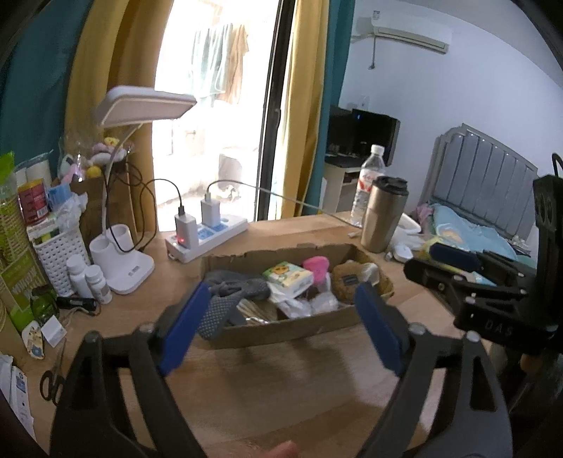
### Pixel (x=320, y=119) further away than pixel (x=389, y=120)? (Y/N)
N

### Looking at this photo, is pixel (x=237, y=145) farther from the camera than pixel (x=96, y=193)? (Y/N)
Y

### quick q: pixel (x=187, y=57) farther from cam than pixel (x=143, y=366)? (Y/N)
Y

